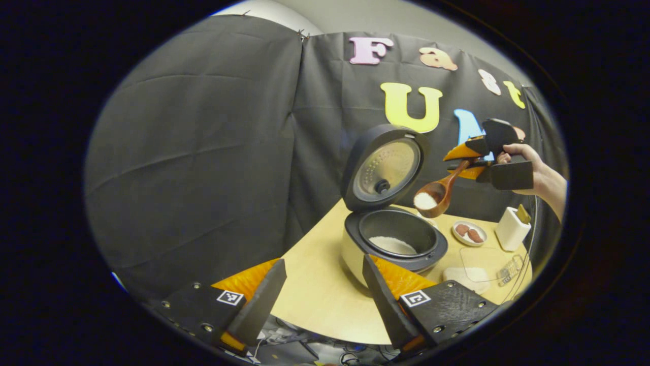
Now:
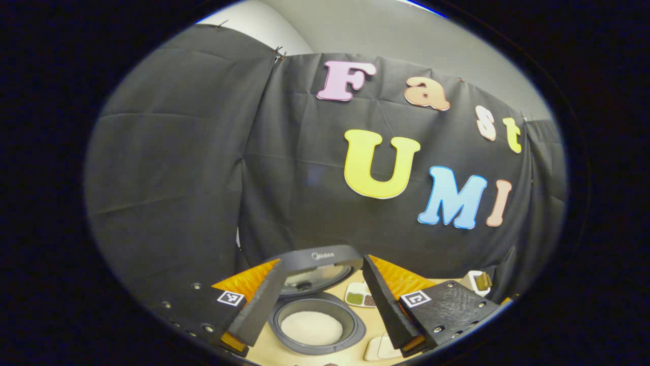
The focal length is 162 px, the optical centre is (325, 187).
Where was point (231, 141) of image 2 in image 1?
[283, 98]
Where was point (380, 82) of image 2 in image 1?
[399, 51]
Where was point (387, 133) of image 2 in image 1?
[414, 85]
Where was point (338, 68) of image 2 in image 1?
[362, 42]
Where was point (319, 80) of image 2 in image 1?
[348, 51]
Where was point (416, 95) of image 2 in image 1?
[429, 60]
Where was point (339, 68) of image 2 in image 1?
[363, 42]
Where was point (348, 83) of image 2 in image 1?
[374, 52]
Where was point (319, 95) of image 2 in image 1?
[352, 61]
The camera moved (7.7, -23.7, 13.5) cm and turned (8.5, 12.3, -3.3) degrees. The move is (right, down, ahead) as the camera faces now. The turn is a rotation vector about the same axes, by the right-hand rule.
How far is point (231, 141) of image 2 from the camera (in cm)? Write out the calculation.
Same point in image 1: (283, 98)
Lens distortion: too large to triangulate
Depth ≈ 67.8 cm
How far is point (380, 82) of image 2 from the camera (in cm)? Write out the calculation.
Same point in image 1: (399, 51)
Lens distortion: too large to triangulate
Depth ≈ 63.3 cm
